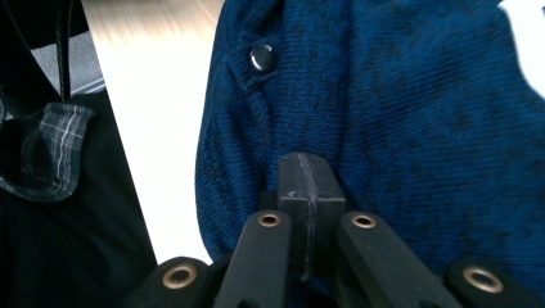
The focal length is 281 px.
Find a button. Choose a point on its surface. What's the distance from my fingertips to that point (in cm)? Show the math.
Where the fingertips would meet: pixel (293, 170), depth ≈ 11.2 cm
Button: pixel (264, 56), depth ≈ 12.8 cm
Forward = object depth − fingertip depth = 12.8 − 11.2 = 1.6 cm
Right of the fingertips ≈ -1.2 cm
Down from the fingertips ≈ -5.1 cm
Total distance = √(forward² + right² + down²) = √(1.6² + (-1.2)² + (-5.1)²) = 5.5 cm
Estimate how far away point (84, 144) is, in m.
0.24
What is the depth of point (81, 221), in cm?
23.5
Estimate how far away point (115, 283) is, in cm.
22.3
